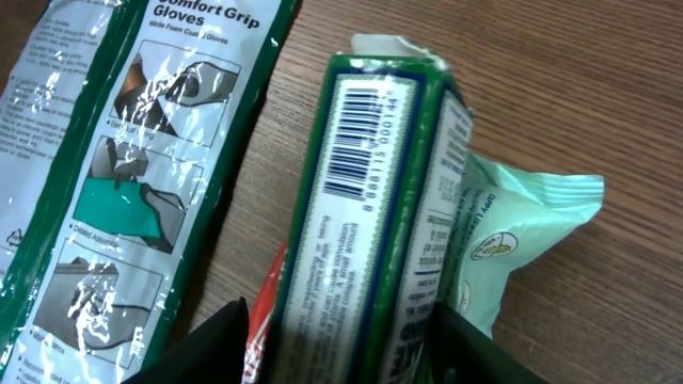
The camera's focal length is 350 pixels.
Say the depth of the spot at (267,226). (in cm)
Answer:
Around 14.6 cm.
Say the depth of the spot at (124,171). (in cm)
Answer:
Around 14.6 cm.
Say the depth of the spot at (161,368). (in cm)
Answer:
Around 5.9 cm.
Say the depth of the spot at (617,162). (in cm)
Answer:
Around 12.4 cm.
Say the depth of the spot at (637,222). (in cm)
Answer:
Around 11.9 cm.
